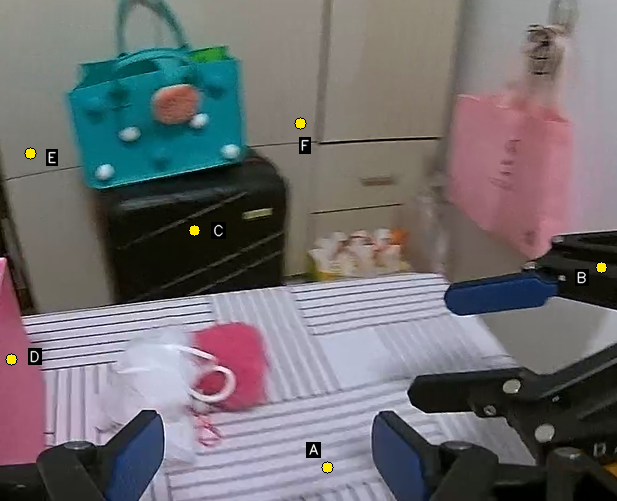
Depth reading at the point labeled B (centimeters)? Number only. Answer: 21
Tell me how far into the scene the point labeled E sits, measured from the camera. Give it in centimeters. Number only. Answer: 91
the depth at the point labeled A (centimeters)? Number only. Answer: 29
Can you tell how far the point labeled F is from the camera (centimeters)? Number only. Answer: 112
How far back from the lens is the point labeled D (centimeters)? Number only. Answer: 24
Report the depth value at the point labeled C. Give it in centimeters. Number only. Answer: 89
